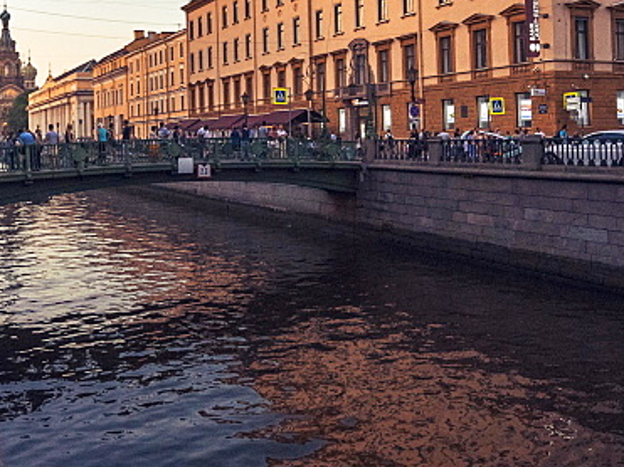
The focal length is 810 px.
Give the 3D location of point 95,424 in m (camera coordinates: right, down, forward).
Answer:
(-2.62, 2.26, 9.72)

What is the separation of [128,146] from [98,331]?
1154cm

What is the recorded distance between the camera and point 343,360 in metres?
12.9

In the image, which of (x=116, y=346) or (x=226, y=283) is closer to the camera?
(x=116, y=346)

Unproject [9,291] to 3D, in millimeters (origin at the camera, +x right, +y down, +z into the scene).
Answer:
(-6825, 1293, 17783)

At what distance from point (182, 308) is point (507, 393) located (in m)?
7.59

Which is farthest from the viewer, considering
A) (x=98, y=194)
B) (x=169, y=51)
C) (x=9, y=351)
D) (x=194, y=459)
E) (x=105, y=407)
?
(x=169, y=51)

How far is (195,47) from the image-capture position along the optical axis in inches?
2752

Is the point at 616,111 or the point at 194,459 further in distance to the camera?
the point at 616,111

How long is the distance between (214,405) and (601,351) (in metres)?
6.57

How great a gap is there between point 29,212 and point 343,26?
69.4 feet

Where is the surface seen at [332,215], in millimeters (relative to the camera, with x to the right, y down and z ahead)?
(653, -756, 31801)

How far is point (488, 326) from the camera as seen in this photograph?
1547 centimetres

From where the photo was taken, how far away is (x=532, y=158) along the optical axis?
859 inches

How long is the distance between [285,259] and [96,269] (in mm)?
5629

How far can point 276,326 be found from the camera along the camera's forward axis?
15.4 meters

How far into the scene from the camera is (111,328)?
14.7 meters

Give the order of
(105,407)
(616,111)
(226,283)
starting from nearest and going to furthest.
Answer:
(105,407)
(226,283)
(616,111)

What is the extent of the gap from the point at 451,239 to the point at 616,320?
28.1 feet

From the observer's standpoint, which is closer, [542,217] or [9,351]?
[9,351]

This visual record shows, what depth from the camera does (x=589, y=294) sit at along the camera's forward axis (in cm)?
1848

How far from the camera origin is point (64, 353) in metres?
13.0

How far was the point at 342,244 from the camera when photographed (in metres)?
27.4
